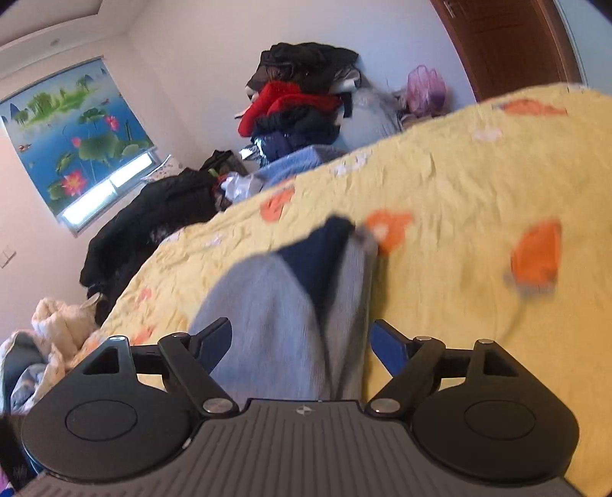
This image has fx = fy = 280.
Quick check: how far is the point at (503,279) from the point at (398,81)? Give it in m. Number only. 2.21
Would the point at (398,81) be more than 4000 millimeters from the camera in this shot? No
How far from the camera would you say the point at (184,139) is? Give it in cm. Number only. 271
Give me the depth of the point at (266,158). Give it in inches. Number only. 66
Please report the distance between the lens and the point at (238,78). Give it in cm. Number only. 222
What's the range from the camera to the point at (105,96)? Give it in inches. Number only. 76
